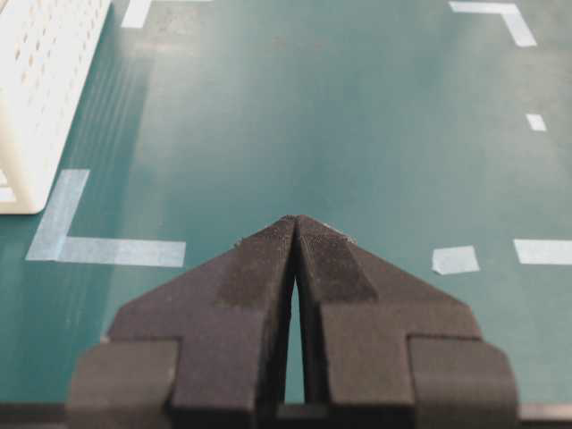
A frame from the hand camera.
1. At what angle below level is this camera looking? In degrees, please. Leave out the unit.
49
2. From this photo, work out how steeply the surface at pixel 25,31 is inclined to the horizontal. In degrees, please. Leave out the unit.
85
